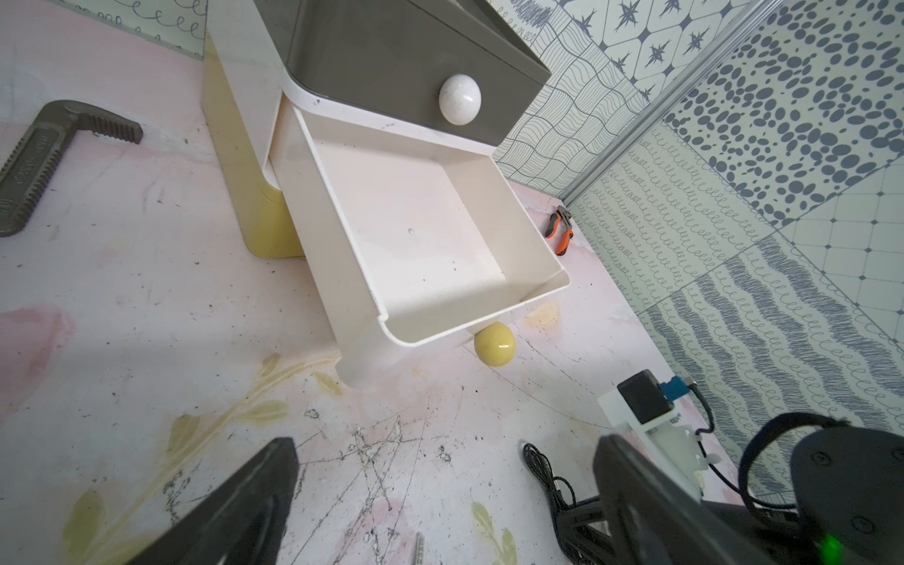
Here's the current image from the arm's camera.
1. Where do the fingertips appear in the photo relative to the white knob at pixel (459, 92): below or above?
Below
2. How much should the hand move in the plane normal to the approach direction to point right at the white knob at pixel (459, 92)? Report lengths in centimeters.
Right 0.9 centimeters and up 9.4 centimeters
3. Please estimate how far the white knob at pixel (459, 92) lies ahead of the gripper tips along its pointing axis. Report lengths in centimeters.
17.2 centimeters
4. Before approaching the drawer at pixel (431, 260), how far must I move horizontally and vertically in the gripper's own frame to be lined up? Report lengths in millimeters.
Left 12 millimeters and down 22 millimeters
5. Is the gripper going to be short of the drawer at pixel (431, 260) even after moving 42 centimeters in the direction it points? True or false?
False
